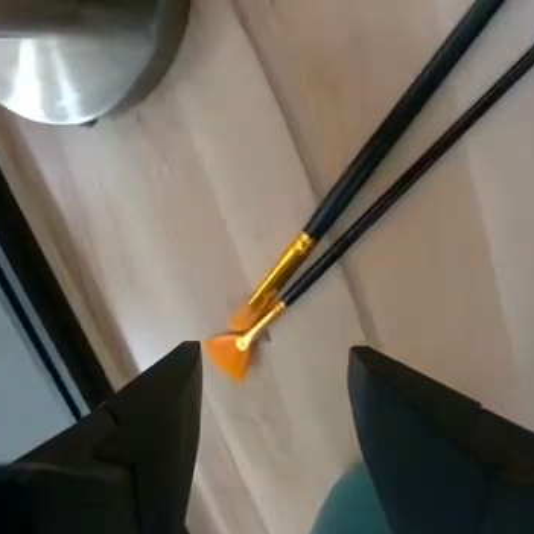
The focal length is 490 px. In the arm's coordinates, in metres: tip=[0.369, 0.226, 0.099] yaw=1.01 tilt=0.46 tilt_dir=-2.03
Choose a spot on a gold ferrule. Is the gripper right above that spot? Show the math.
Gold ferrule: at (245, 341)
Spot straight below the gripper: (360, 252)
Error right in the picture ≈ -0.043 m
Error up in the picture ≈ -0.046 m
Picture right, in the arm's axes = (cos(yaw), sin(yaw)) = (cos(1.01), sin(1.01)) = (0.532, 0.847)
Picture up, in the arm's axes = (-sin(yaw), cos(yaw)) = (-0.847, 0.532)
Move = error right × picture right + error up × picture up = -0.043 × (0.532, 0.847) + (-0.046) × (-0.847, 0.532) = (0.016, -0.061) m
Goal = tip + move = (0.369, 0.226) + (0.016, -0.061) = (0.385, 0.165) m
Distance to move = √(0.016² + (-0.061)²) = 0.063 m
Lined up (within 0.02 m)? 0.063 ≥ 0.02, so no
